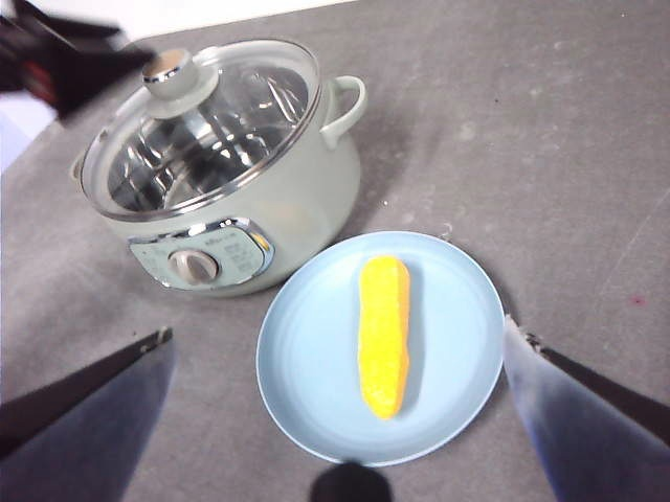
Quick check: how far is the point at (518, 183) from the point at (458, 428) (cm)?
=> That's roughly 24.5 centimetres.
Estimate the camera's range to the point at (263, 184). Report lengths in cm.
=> About 36.8 centimetres from the camera.
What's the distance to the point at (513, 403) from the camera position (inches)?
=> 13.1 inches.
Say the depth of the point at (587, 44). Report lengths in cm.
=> It's about 54.1 centimetres away.
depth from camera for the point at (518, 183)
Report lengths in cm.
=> 45.1 centimetres or so.
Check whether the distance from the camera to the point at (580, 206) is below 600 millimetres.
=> Yes.
